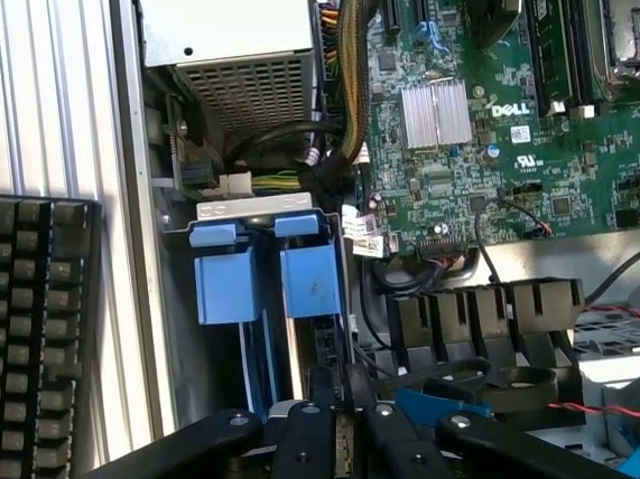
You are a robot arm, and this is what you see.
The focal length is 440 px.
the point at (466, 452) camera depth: 9.6 cm
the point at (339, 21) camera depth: 23.2 cm
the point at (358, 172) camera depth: 25.8 cm
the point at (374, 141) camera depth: 31.2 cm
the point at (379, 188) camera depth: 31.1 cm
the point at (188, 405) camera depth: 18.2 cm
